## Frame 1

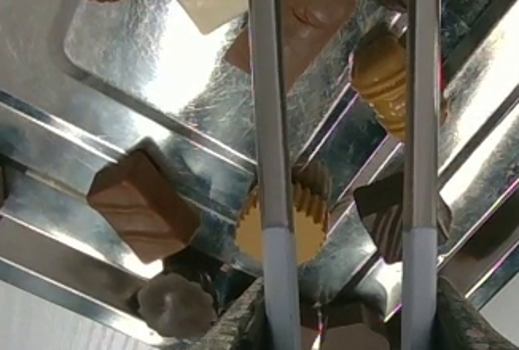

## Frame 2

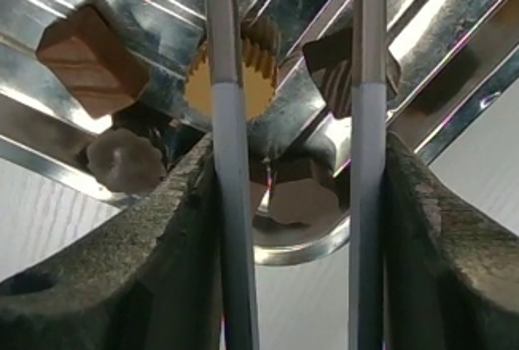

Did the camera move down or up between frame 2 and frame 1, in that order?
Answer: Up
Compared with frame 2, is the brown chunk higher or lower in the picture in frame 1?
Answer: Lower
